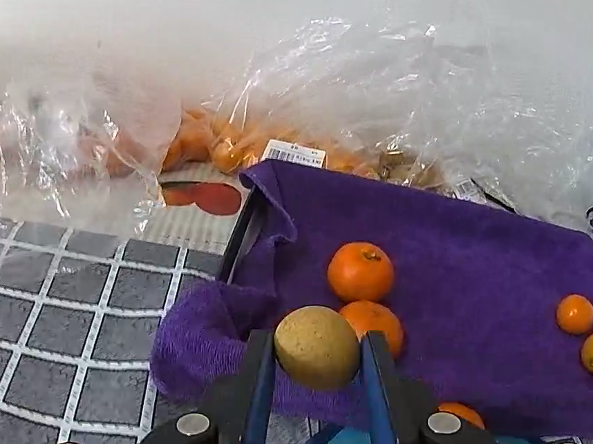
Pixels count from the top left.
### If the camera had to face the purple towel @ (482, 277) squarely, which way would it rotate, right or left?
right

### If the camera faces along -z, as in OpenGL, which would have the larger z coordinate, the yellow-brown round fruit @ (316, 346) or the large orange @ (359, 274)?
the yellow-brown round fruit

